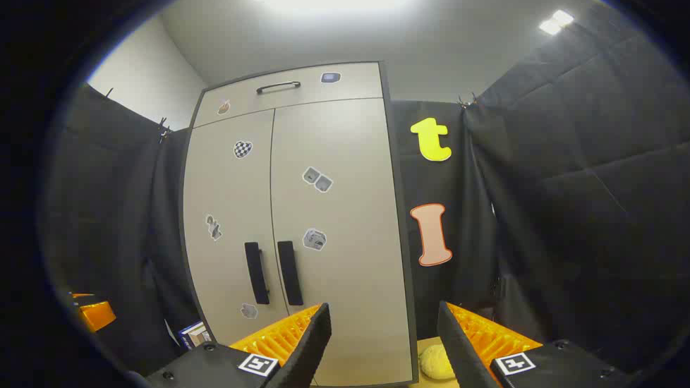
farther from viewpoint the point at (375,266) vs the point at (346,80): The point at (346,80)
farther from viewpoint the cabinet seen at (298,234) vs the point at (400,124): The point at (400,124)
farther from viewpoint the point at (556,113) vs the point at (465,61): The point at (465,61)
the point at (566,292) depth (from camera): 437 mm
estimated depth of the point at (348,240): 424 mm
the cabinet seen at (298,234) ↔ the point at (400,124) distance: 926 mm
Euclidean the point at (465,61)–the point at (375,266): 1721 mm
